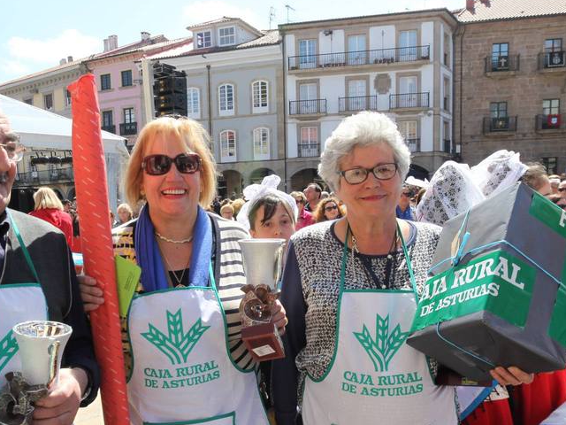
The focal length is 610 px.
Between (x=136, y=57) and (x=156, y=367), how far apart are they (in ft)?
125

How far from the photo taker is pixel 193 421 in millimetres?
1919

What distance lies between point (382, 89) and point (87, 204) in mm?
32166

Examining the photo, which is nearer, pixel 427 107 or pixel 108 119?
pixel 427 107

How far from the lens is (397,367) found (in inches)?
76.0

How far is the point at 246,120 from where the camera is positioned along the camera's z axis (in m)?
33.8

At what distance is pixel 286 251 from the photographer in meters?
2.26

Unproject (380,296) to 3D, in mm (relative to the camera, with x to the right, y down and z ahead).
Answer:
(314, 276, 1994)

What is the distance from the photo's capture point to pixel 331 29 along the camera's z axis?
109ft

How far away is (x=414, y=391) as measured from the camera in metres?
1.94

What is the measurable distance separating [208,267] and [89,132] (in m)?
0.58

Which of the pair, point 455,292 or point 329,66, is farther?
point 329,66

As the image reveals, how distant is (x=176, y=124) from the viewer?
215 centimetres

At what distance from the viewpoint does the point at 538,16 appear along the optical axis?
32.9 meters

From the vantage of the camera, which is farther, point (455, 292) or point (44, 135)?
point (44, 135)

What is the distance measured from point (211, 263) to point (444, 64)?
33.0 metres

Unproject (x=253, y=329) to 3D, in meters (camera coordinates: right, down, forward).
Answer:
(-0.09, 0.35, 1.80)

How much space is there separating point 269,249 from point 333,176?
44 cm

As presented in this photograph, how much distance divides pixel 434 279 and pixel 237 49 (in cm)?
3298

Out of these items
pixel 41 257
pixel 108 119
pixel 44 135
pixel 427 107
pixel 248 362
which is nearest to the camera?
pixel 41 257

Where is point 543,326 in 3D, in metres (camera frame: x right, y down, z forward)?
(0.67, 0.30, 1.60)

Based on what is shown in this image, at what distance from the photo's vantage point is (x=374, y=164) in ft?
6.72

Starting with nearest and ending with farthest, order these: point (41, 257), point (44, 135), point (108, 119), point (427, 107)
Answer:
point (41, 257) < point (44, 135) < point (427, 107) < point (108, 119)
